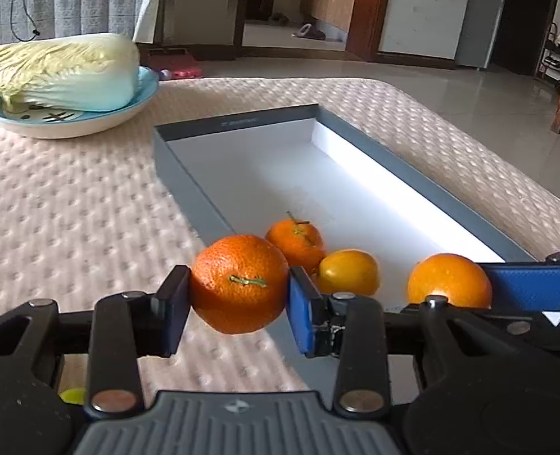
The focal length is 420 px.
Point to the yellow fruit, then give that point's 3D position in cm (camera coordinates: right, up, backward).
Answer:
(348,273), at (4.0, -2.7, -24.2)

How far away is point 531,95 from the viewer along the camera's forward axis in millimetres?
2989

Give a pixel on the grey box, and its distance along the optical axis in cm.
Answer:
[184, 185], 28.8 cm

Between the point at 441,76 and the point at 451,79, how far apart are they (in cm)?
9.4

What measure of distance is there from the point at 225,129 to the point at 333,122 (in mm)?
108

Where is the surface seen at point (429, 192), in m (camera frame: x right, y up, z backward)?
(0.121, 0.026, -0.324)

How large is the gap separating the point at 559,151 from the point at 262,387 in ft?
8.416

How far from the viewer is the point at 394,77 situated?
8.350 feet

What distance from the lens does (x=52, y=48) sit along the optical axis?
1.162 feet

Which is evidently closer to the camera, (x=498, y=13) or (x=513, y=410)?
(x=513, y=410)

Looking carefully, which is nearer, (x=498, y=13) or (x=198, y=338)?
(x=198, y=338)

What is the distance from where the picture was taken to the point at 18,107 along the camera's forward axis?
37.8 cm

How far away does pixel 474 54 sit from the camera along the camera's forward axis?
3104 millimetres

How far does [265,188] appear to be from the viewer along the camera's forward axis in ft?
1.146

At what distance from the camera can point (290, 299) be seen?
14.2 cm

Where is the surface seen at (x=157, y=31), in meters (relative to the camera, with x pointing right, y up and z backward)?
(-0.613, 0.992, -1.901)

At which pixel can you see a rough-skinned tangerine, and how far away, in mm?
(239, 284), 140 mm

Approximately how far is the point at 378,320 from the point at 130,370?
0.055m

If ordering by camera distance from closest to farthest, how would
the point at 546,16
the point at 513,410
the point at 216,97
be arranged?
1. the point at 513,410
2. the point at 216,97
3. the point at 546,16

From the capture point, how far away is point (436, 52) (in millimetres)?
2876

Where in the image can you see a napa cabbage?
(61, 79)
